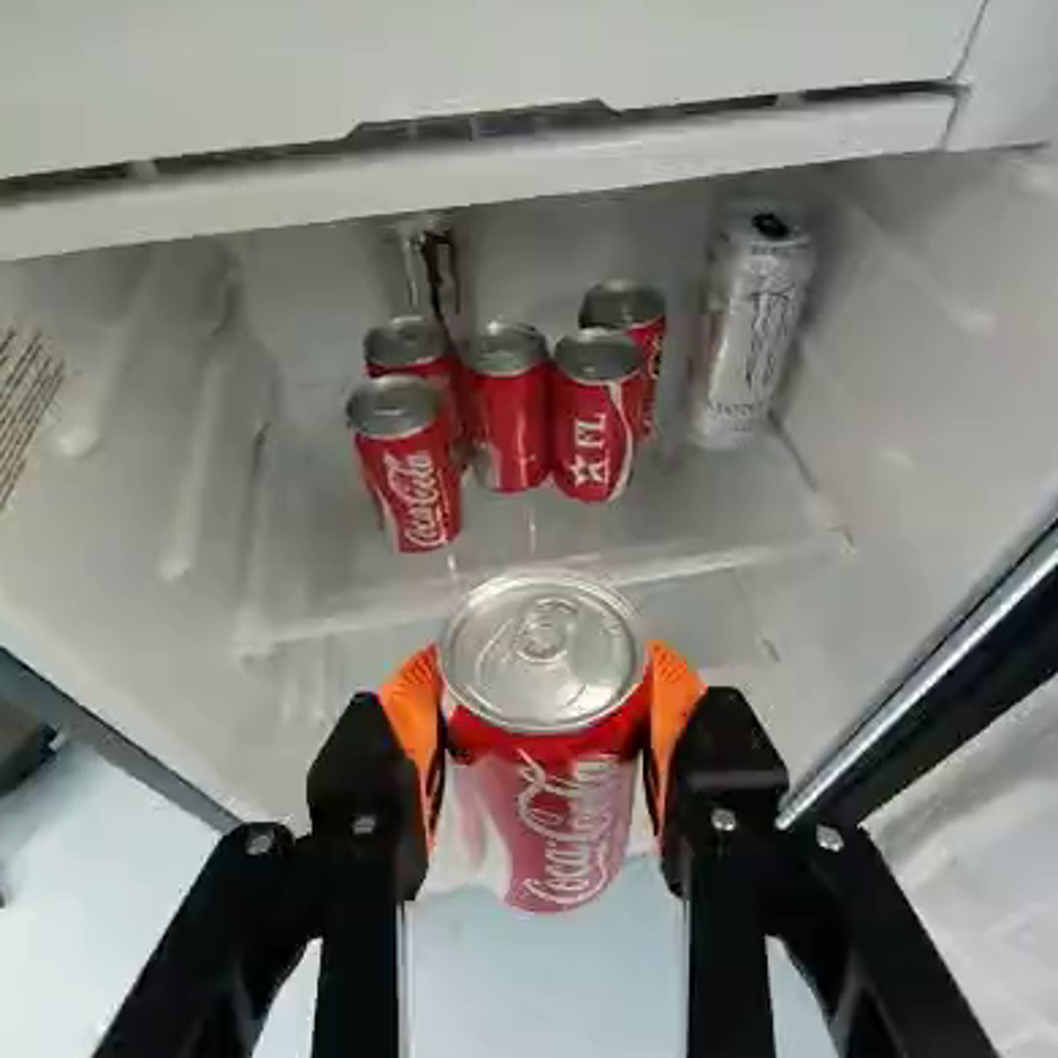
A gripper closing on the red can @ <400, 443> needs an opening of about 0.050 m.
Measured from the camera, the closer of the red can @ <400, 443> and the fridge @ <33, 172> is the fridge.
The physical length of the red can @ <400, 443> comes to roughly 0.106 m.
Width-wise, the silver can @ <763, 248> comes in at 0.056 m.
The estimated depth of the silver can @ <763, 248> from the camera is 0.358 m.
A string stretched from the red can @ <400, 443> to the fridge @ <33, 172> would measure 0.187 m.
